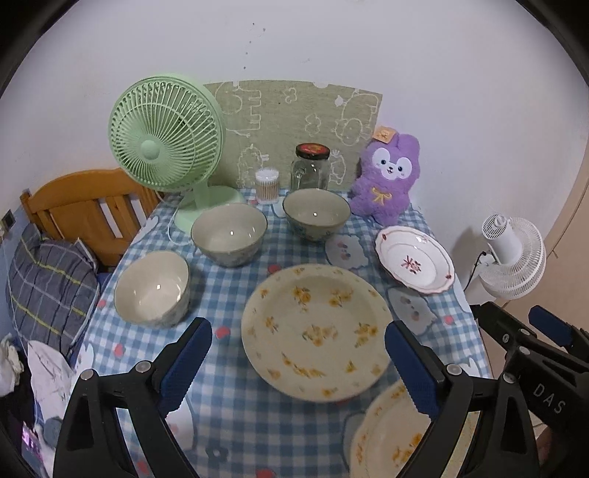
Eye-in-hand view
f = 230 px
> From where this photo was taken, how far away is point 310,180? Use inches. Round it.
18 in
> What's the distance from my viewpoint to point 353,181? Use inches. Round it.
22 in
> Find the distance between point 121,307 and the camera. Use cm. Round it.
23 cm
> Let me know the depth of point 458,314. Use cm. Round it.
33 cm
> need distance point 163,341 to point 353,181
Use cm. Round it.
54 cm
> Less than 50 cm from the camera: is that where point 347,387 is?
yep
